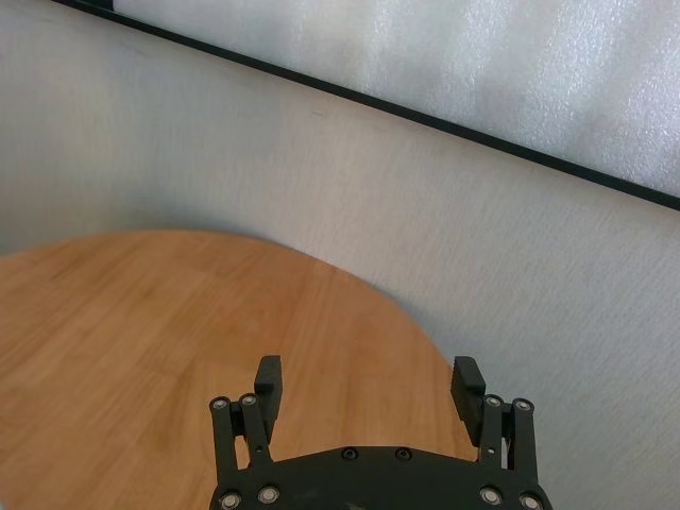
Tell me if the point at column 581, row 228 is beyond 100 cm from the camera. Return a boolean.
False
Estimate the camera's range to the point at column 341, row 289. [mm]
About 577 mm.
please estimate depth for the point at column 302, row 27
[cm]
About 47.8 cm.
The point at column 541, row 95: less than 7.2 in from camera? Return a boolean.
False
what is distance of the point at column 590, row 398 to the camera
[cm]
About 54.3 cm.
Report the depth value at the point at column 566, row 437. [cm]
About 58.1 cm.
